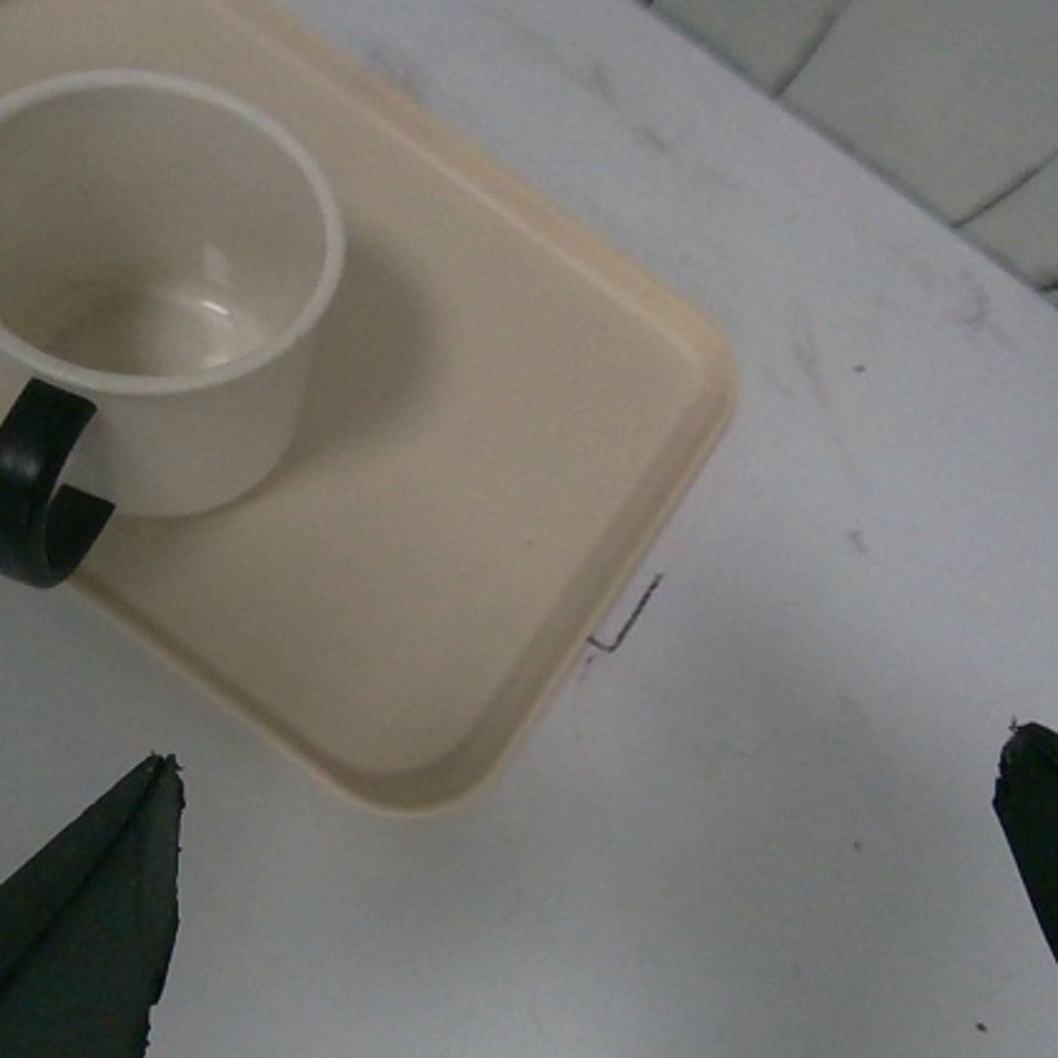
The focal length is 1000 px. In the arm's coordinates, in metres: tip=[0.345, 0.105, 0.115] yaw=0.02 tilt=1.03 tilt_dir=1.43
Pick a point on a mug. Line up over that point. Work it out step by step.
Mug: pixel (134, 234)
Going straight down, the gripper lands at: (305, 944)
Gap right in the image ≈ -0.075 m
Gap up in the image ≈ 0.195 m
Image right, in the arm's axes = (cos(yaw), sin(yaw)) = (cos(0.02), sin(0.02)) = (1.000, 0.020)
Image up, in the arm's axes = (-sin(yaw), cos(yaw)) = (-0.020, 1.000)
Move = gap right × image right + gap up × image up = -0.075 × (1.000, 0.020) + 0.195 × (-0.020, 1.000) = (-0.079, 0.194) m
Target = tip + move = (0.345, 0.105) + (-0.079, 0.194) = (0.266, 0.299) m
Length of the move = √((-0.079)² + 0.194²) = 0.209 m
Lined up before the move (within 0.02 m)? 0.209 ≥ 0.02, so no
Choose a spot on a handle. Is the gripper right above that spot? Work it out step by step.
Handle: pixel (41, 526)
Going straight down, the gripper lands at: (305, 944)
Gap right in the image ≈ -0.077 m
Gap up in the image ≈ 0.083 m
Image right, in the arm's axes = (cos(yaw), sin(yaw)) = (cos(0.02), sin(0.02)) = (1.000, 0.020)
Image up, in the arm's axes = (-sin(yaw), cos(yaw)) = (-0.020, 1.000)
Move = gap right × image right + gap up × image up = -0.077 × (1.000, 0.020) + 0.083 × (-0.020, 1.000) = (-0.079, 0.081) m
Target = tip + move = (0.345, 0.105) + (-0.079, 0.081) = (0.266, 0.186) m
Length of the move = √((-0.079)² + 0.081²) = 0.113 m
Lined up (within 0.02 m)? 0.113 ≥ 0.02, so no
